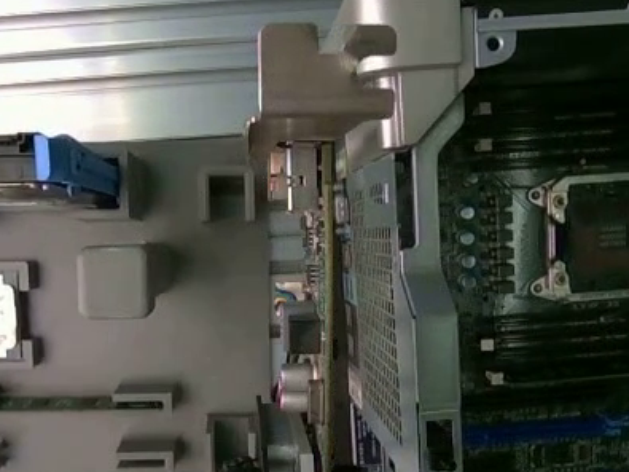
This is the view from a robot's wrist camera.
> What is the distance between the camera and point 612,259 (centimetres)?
39.6
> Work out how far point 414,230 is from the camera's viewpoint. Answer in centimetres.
24.8
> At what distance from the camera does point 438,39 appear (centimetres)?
23.1
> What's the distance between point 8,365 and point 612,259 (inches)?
14.7
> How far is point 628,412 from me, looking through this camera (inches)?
15.8
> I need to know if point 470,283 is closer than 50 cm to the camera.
Yep
